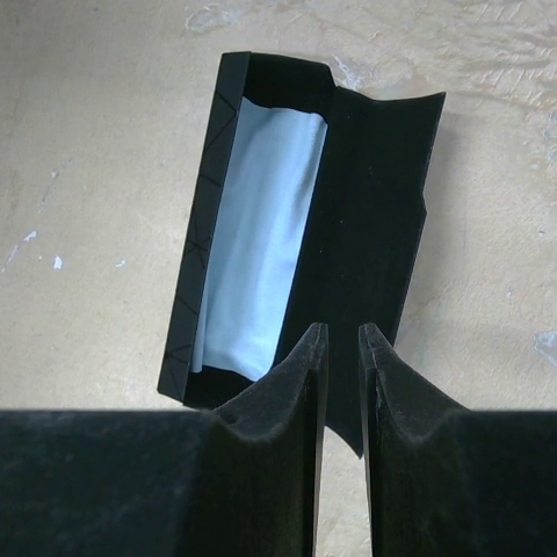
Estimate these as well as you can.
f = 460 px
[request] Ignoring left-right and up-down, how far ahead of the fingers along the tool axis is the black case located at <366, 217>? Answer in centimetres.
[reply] Roughly 7.7 centimetres.
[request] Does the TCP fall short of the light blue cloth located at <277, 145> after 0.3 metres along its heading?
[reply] No.
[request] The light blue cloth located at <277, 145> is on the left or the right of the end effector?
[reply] Left.
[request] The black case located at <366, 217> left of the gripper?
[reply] No.
